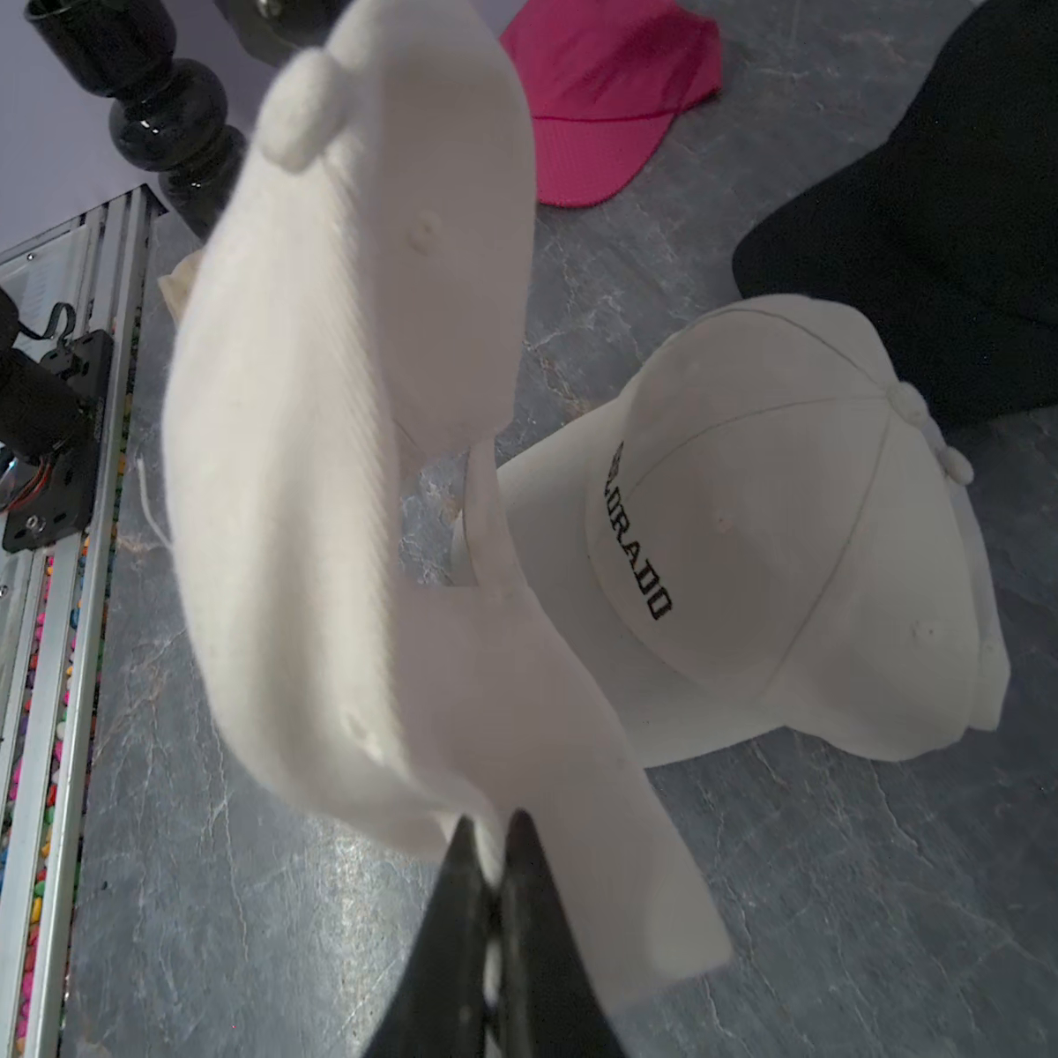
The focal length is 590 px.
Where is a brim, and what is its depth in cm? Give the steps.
Location: (592, 156)
Endpoints: (604, 120), (608, 198)
Span in the image = sqrt((608 - 604)^2 + (198 - 120)^2) = 78 px
Physical span ≈ 5.9 cm
Depth = focal length * physical span / span in the image = 590 * 5.9 / 78 = 44.6 cm
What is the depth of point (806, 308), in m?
0.227
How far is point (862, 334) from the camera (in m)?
0.220
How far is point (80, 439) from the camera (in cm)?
48.0
